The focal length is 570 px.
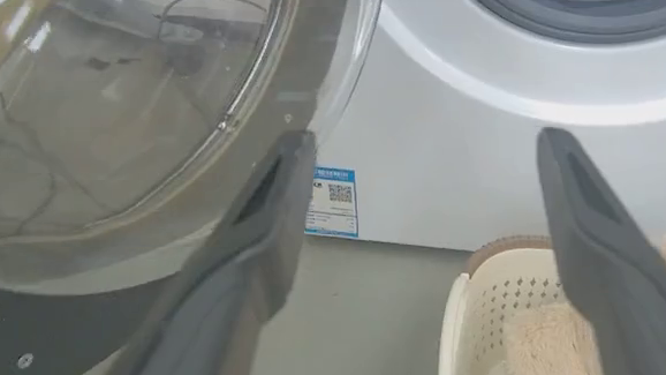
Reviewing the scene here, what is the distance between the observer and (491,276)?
0.522 meters

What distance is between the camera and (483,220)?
63.9cm

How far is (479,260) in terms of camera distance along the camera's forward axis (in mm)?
509

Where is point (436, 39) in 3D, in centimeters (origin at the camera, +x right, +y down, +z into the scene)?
(9.6, -14.0, 52.1)

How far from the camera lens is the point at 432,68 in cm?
52.7

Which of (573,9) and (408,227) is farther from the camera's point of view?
(408,227)

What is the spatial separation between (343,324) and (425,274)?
0.113m

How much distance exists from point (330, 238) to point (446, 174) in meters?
0.213

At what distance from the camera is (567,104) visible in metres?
0.525

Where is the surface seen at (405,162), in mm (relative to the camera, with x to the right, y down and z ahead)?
(77, -26, 611)

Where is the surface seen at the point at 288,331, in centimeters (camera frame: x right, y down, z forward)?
(-4.6, 15.8, 66.7)

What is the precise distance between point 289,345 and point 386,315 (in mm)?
109

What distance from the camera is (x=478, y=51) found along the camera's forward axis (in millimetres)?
518

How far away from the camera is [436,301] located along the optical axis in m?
0.665

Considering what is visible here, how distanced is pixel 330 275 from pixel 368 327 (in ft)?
0.296

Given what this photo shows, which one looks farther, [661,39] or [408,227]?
[408,227]

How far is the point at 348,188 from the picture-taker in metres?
0.659

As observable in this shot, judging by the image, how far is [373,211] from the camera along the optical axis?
0.674 m

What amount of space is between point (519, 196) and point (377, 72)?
0.692 ft

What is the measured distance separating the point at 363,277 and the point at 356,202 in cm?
9.9
